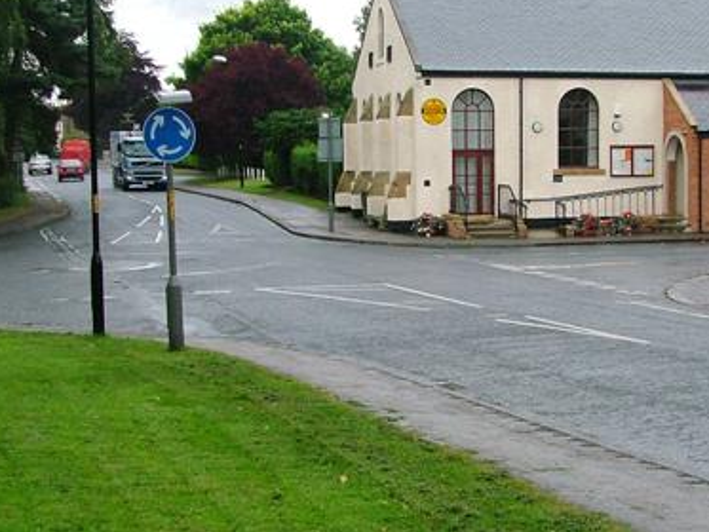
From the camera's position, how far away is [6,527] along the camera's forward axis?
7567mm

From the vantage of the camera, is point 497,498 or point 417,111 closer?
point 497,498

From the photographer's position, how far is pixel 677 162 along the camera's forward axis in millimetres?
44560

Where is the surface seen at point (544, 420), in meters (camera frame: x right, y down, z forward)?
(1.78, 1.45, 12.29)

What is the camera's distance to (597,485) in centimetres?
941

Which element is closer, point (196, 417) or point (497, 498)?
point (497, 498)

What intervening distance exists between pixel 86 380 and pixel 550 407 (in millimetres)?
4757

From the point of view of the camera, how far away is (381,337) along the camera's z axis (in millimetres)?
18791

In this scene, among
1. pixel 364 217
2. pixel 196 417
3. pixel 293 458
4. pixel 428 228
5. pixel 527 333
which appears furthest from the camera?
pixel 364 217

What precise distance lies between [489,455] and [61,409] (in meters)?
3.87

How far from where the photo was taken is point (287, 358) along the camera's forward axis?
16.7 metres

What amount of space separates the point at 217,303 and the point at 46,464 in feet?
46.9

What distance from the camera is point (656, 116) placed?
45.3 metres

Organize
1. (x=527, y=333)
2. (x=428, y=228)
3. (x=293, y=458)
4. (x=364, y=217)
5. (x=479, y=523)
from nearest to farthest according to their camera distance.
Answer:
(x=479, y=523) → (x=293, y=458) → (x=527, y=333) → (x=428, y=228) → (x=364, y=217)

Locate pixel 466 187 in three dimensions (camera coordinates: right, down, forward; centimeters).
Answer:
(384, -270, 4502)

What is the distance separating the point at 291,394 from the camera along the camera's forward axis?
13.0 meters

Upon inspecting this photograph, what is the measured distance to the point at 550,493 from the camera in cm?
900

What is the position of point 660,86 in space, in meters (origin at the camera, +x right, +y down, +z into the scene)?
(10.66, -6.27, 45.36)

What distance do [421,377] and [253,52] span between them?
66.5m

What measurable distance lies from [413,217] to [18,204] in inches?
756

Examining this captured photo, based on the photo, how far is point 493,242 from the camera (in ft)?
132

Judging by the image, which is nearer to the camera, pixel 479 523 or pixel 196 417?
pixel 479 523

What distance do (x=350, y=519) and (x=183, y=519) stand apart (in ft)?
3.19
